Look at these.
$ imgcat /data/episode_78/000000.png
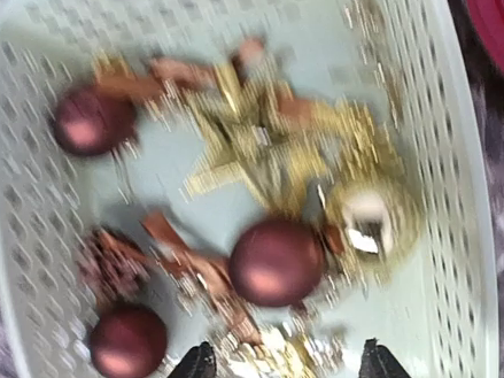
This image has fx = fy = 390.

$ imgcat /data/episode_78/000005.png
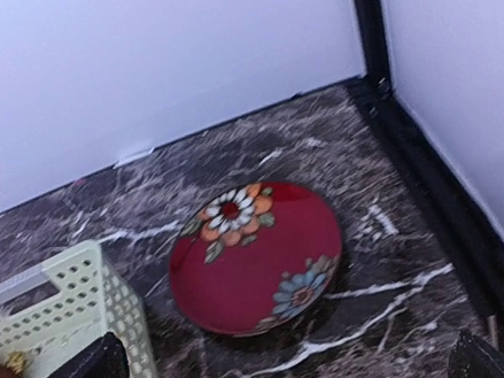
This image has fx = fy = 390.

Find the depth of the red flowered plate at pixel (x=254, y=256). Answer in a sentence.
That's 33.7 cm.
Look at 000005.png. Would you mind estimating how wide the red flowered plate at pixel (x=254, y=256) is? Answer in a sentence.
It's about 15.5 cm across.
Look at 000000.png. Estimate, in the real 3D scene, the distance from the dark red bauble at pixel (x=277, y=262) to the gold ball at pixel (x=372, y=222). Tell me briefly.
Just about 4.6 cm.
